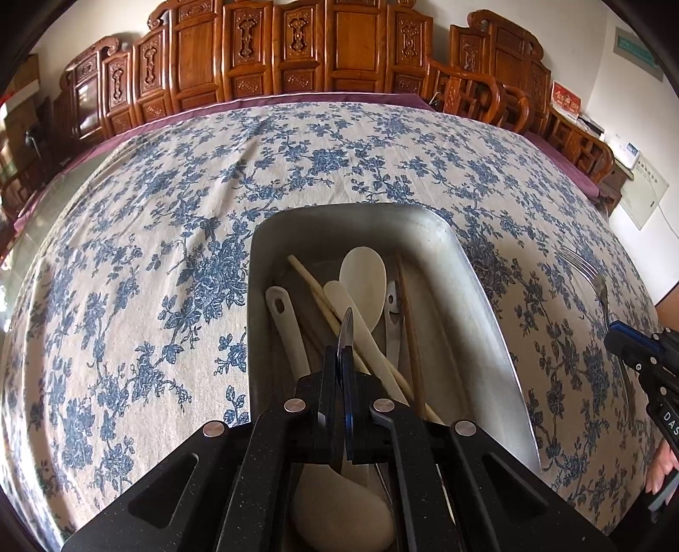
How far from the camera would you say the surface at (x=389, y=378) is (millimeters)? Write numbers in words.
One hundred thirty-six millimetres.

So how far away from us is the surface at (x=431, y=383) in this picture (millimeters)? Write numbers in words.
One hundred fifty millimetres.

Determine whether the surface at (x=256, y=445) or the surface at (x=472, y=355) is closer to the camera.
The surface at (x=256, y=445).

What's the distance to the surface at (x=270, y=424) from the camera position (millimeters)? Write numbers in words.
Sixty-nine millimetres.

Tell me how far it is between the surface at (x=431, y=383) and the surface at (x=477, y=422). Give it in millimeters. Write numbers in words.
Forty-two millimetres.

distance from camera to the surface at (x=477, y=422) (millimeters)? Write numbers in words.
One hundred thirty-one millimetres.

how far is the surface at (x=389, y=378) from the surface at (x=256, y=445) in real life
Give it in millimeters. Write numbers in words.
Ninety-two millimetres.

